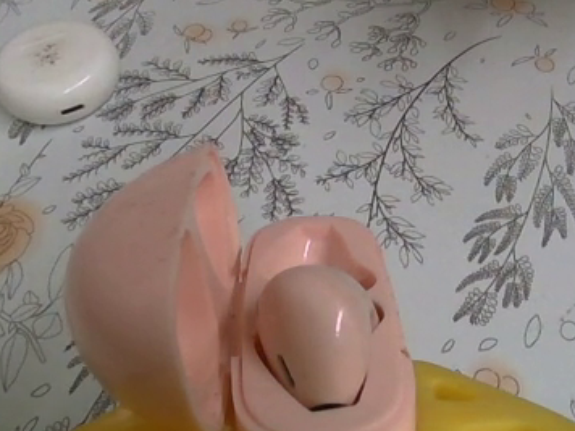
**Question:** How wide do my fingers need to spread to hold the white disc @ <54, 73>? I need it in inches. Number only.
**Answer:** 1.9

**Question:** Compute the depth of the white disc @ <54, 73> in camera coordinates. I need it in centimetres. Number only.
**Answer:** 23.8

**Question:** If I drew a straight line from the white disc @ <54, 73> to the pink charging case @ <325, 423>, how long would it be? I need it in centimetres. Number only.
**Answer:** 21.0

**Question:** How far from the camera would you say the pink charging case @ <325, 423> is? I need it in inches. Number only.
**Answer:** 2.5

